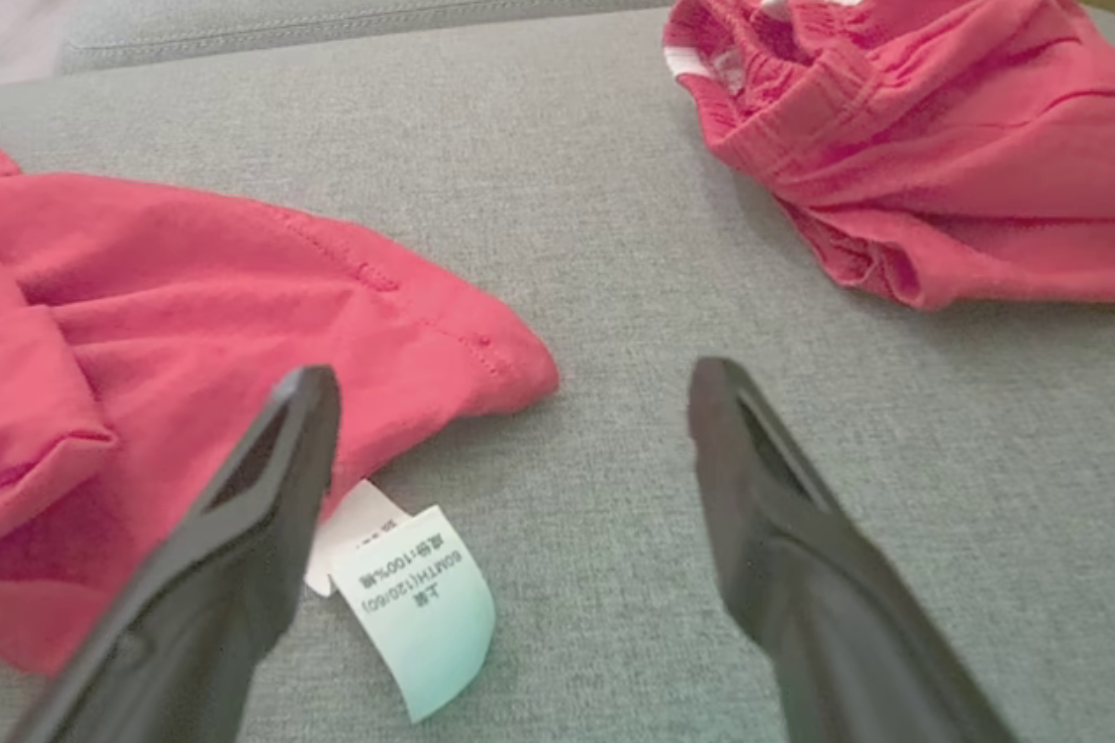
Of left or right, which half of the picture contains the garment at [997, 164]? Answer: right
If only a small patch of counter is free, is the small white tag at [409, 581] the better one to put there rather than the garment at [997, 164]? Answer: yes
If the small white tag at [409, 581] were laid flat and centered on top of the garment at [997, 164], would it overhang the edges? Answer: no
